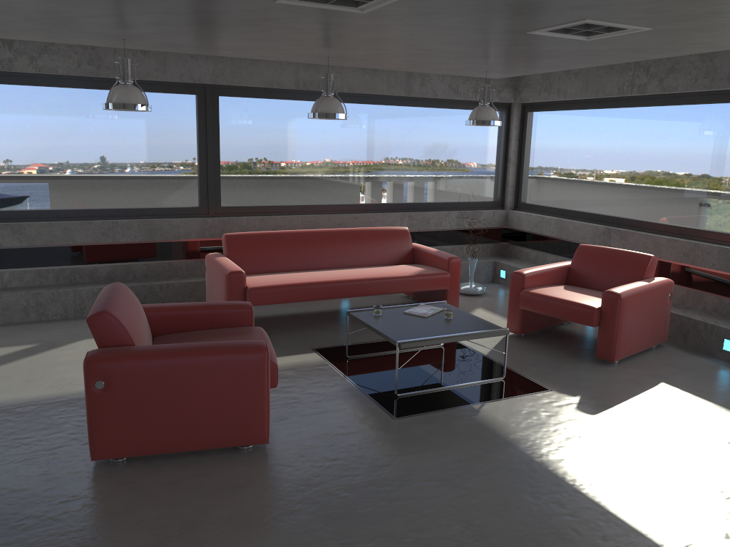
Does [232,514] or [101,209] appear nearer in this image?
[232,514]

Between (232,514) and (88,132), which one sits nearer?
(232,514)

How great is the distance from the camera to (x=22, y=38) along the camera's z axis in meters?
5.23

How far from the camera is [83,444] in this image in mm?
3898

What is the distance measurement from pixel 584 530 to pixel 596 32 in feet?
10.6

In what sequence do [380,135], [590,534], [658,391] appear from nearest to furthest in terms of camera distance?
[590,534] → [658,391] → [380,135]

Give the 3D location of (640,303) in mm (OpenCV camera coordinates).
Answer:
(2451, 270, 5624)

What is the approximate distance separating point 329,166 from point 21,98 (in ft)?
11.3

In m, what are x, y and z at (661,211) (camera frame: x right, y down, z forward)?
(3.27, -0.69, 6.97)

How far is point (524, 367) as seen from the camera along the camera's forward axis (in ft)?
18.0

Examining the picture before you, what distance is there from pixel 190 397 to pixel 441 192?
5.77 m

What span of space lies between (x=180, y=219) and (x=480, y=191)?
13.8 ft

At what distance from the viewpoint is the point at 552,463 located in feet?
12.5

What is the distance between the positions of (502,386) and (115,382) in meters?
2.92

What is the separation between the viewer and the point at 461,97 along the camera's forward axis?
840 centimetres

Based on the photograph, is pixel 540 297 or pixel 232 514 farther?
pixel 540 297

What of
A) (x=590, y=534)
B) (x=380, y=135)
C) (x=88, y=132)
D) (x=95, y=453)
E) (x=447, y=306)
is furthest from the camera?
(x=380, y=135)

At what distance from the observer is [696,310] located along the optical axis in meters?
6.38

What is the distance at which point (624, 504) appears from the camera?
340cm

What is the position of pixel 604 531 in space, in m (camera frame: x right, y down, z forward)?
(1.19, 1.29, 3.16)

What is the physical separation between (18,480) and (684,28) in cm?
483

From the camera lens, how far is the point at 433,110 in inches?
332

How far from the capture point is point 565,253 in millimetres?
8090
